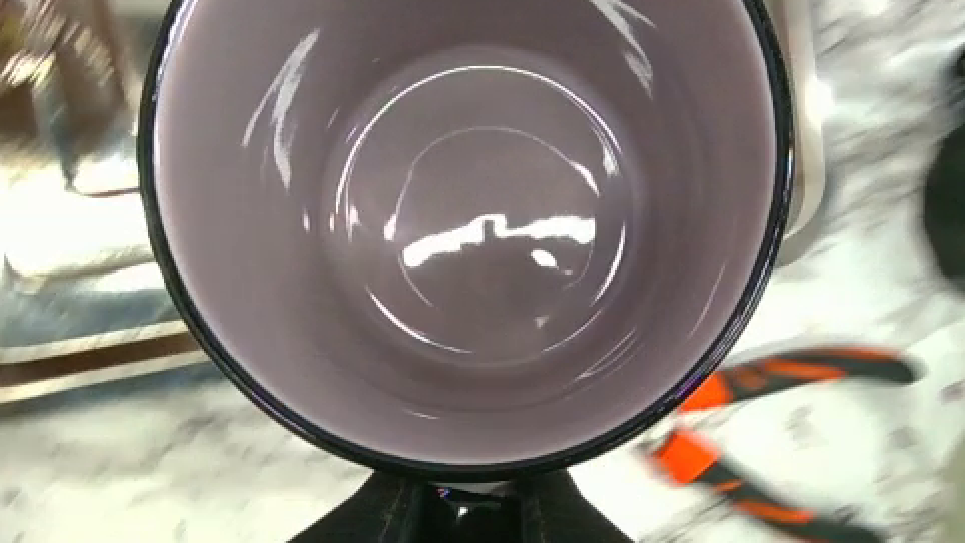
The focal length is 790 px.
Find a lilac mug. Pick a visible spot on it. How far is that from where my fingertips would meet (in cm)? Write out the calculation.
Where the fingertips would meet: pixel (479, 448), depth: about 14.9 cm
Lilac mug: pixel (469, 159), depth: about 14.2 cm
Forward = object depth - fingertip depth = 14.2 - 14.9 = -0.7 cm
Right of the fingertips: about -0.2 cm
Down from the fingertips: about -5.3 cm
Total distance = sqrt(forward^2 + right^2 + down^2) = sqrt((-0.7)^2 + (-0.2)^2 + (-5.3)^2) = 5.3 cm
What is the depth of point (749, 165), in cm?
11.1
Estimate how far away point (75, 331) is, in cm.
25.2
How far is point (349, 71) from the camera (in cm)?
13.2
